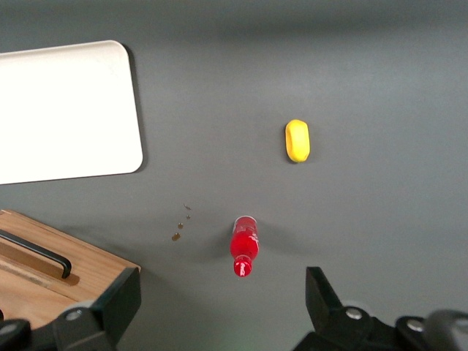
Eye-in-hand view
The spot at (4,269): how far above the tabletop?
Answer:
6.5 in
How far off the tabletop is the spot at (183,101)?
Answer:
0.0 in
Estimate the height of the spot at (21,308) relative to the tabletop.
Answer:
8.7 in
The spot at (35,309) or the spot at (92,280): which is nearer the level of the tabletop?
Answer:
The spot at (92,280)
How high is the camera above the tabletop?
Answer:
22.9 in
